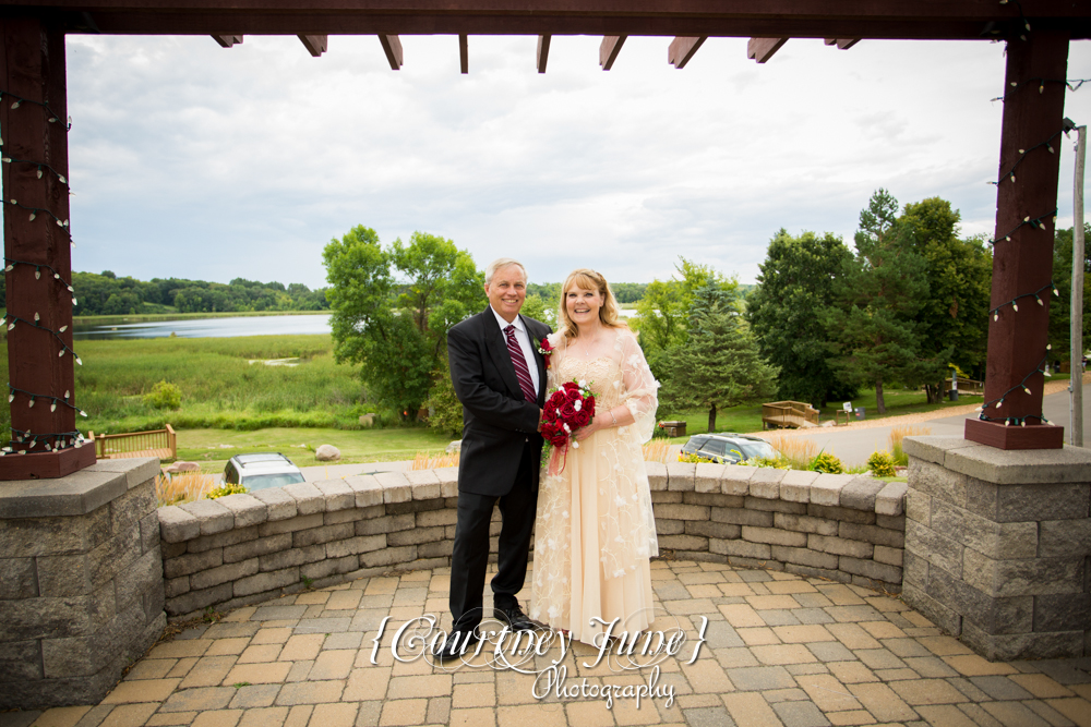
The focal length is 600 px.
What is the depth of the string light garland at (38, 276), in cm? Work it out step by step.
Opposite edges: (5, 258), (74, 291)
Real size ≈ 36.2 cm
Size in the image = √((74 - 5)² + (291 - 258)²) = 76 px
Depth = focal length × real size / size in the image = 600 × 36.2 / 76 = 285.8 cm
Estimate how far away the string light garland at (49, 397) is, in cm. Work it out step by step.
Opposite edges: (10, 392), (82, 410)
Real size ≈ 35.4 cm
Size in the image = √((82 - 10)² + (410 - 392)²) = 74 px
Depth = focal length × real size / size in the image = 600 × 35.4 / 74 = 287.0 cm
